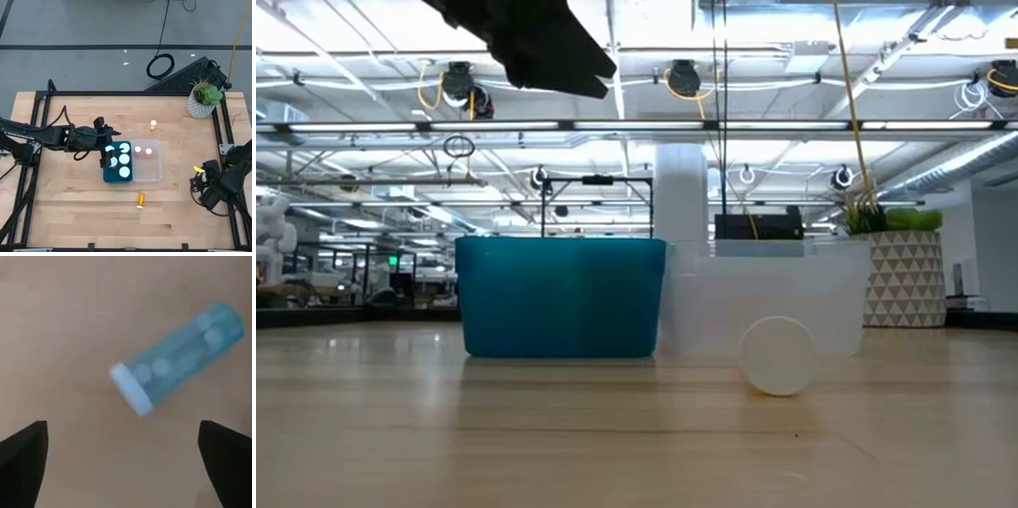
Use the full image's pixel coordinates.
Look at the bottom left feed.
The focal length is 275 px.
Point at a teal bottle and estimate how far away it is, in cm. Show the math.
Position in the image: (180, 355)
Endpoints: (167, 333), (193, 374)
Size in the image = sqrt((193 - 167)**2 + (374 - 333)**2) = 49 px
True size ~ 2.5 cm
Distance from the camera = focal length * true size / size in the image = 275 * 2.5 / 49 = 14.0 cm
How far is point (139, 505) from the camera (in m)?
0.15
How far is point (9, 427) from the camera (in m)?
0.14
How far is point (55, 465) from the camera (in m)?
0.15
